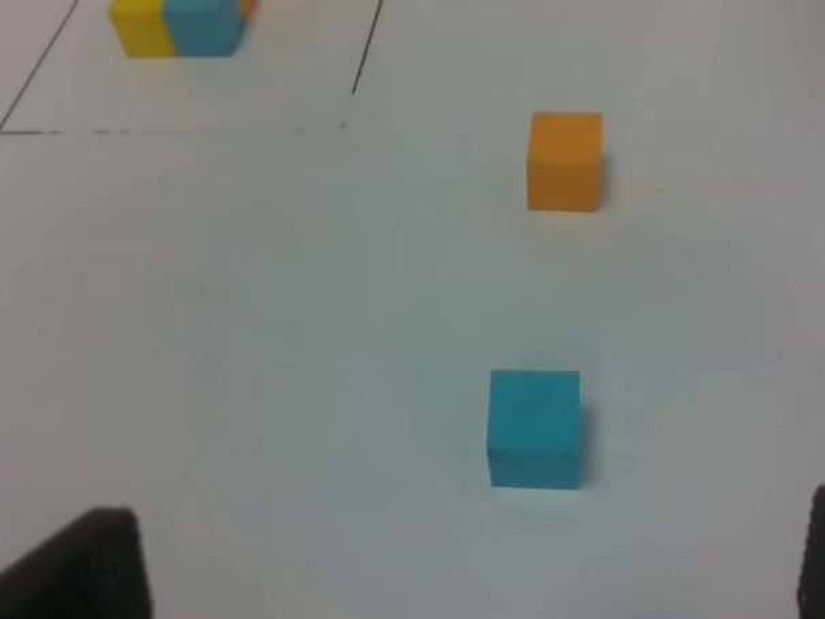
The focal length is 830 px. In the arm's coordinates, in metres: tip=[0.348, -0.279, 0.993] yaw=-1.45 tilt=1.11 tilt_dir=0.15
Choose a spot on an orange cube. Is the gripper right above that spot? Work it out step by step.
Orange cube: at (565, 161)
Spot straight below the gripper: below the image
Gap right in the image ≈ 0.068 m
Gap up in the image ≈ 0.310 m
Image right, in the arm's axes = (cos(yaw), sin(yaw)) = (cos(-1.45), sin(-1.45)) = (0.121, -0.993)
Image up, in the arm's axes = (-sin(yaw), cos(yaw)) = (0.993, 0.121)
Move = gap right × image right + gap up × image up = 0.068 × (0.121, -0.993) + 0.310 × (0.993, 0.121) = (0.316, -0.030) m
Goal = tip + move = (0.348, -0.279) + (0.316, -0.030) = (0.664, -0.309) m
Distance to move = √(0.316² + (-0.030)²) = 0.317 m
Lined up (within 0.02 m)? 0.317 ≥ 0.02, so no
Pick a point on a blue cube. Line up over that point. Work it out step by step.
Blue cube: at (535, 428)
Spot straight below the gripper: below the image
Gap right in the image ≈ 0.036 m
Gap up in the image ≈ 0.143 m
Image right, in the arm's axes = (cos(yaw), sin(yaw)) = (cos(-1.45), sin(-1.45)) = (0.121, -0.993)
Image up, in the arm's axes = (-sin(yaw), cos(yaw)) = (0.993, 0.121)
Move = gap right × image right + gap up × image up = 0.036 × (0.121, -0.993) + 0.143 × (0.993, 0.121) = (0.146, -0.018) m
Goal = tip + move = (0.348, -0.279) + (0.146, -0.018) = (0.494, -0.297) m
Distance to move = √(0.146² + (-0.018)²) = 0.147 m
Lined up before moving (within 0.02 m)? 0.147 ≥ 0.02, so no
